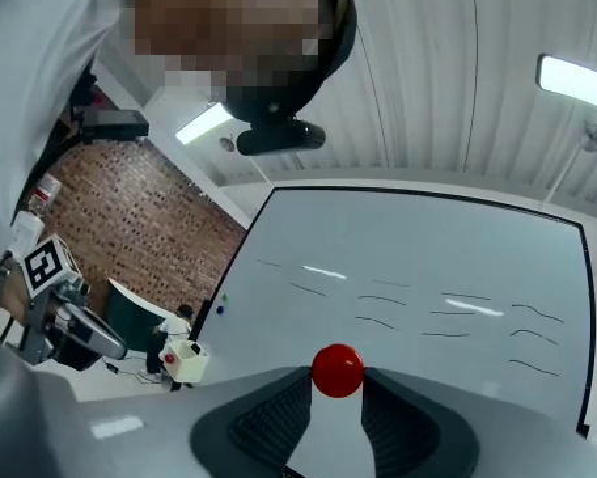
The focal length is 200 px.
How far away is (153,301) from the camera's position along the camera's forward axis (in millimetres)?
2770

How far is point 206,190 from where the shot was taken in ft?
11.063

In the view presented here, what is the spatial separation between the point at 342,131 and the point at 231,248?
9.399 ft

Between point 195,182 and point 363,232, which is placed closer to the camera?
point 363,232

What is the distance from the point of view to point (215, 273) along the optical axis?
3581 mm

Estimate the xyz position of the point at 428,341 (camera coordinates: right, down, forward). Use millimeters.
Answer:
(284, 222, 338)

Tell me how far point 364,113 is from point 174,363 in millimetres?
2070

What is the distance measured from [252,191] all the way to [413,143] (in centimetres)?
240.9

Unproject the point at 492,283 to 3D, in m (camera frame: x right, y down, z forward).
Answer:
(0.462, 0.092, 0.327)

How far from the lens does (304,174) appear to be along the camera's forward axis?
2.492m

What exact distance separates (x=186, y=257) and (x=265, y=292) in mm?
3097

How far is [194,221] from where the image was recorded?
3261 millimetres

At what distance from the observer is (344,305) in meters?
0.482

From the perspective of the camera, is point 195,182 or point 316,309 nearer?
point 316,309

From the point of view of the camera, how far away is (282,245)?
714 millimetres

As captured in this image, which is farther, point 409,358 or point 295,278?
point 295,278

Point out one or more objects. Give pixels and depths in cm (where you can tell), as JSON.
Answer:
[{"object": "whiteboard", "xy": [440, 313], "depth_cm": 35.8}, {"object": "round red magnet", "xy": [337, 371]}]

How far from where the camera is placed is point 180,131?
217.3 centimetres
